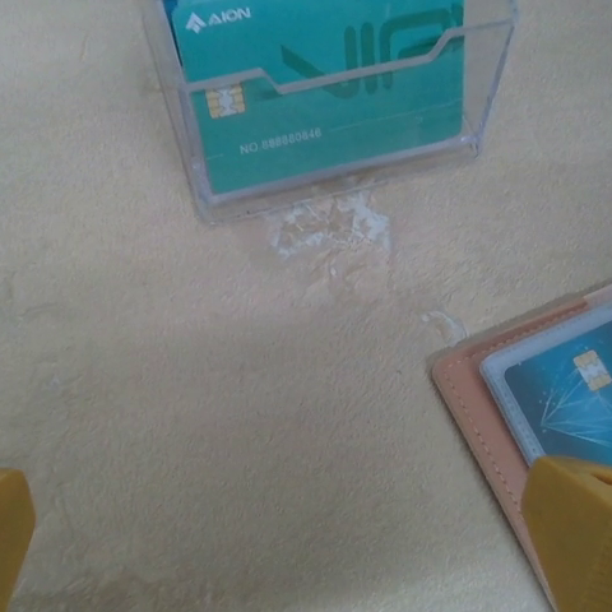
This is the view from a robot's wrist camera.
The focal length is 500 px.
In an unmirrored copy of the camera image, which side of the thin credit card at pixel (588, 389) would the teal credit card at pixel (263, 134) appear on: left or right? Left
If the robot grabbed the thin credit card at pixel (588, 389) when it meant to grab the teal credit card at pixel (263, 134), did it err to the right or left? Right
